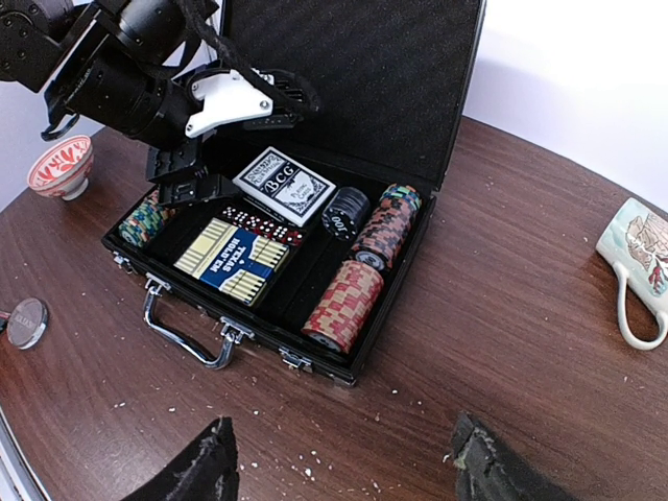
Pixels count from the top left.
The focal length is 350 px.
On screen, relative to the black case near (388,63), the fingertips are lower.
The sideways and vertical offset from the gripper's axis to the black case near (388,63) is 1.8 inches to the right and 5.1 inches up.
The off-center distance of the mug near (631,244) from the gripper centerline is 11.5 inches to the right.
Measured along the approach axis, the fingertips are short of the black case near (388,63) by 11.9 inches.
